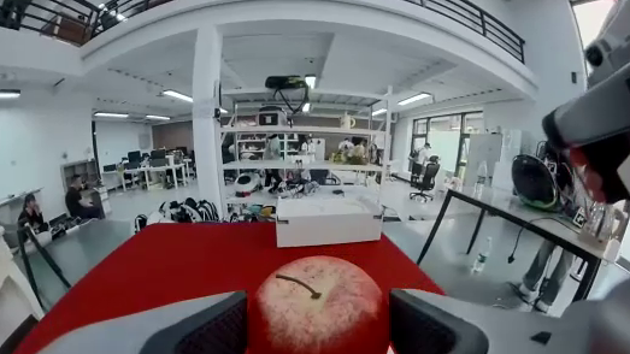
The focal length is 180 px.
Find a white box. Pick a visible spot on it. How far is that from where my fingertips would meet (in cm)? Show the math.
Where the fingertips would meet: at (331, 287), depth ≈ 11.0 cm
White box: at (328, 219), depth ≈ 39.6 cm
Ahead = object depth - fingertip depth = 39.6 - 11.0 = 28.6 cm
Right of the fingertips ≈ 1.1 cm
Down from the fingertips ≈ -1.9 cm
Distance = √(ahead² + right² + down²) = √(28.6² + 1.1² + (-1.9)²) = 28.7 cm
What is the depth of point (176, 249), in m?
0.356
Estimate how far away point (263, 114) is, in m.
1.990
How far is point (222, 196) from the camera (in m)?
2.078
